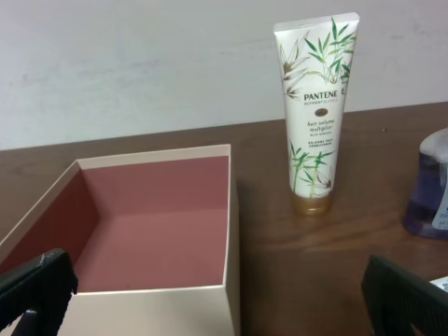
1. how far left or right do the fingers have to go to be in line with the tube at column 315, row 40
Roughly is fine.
right by 9 centimeters
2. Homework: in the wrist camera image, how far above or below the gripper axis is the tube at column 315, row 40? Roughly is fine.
up by 6 centimeters
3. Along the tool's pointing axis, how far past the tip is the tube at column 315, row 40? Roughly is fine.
about 22 centimeters
